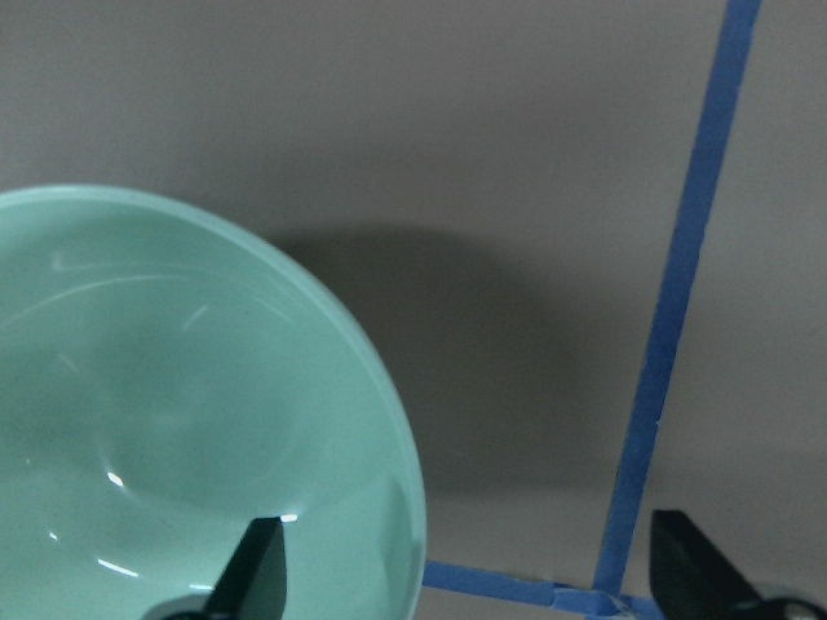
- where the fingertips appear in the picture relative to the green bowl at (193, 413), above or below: below
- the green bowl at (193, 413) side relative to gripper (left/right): left
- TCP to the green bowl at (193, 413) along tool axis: 0.035 metres
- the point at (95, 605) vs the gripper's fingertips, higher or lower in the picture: lower
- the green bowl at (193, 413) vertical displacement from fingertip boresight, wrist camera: up 0.021 metres
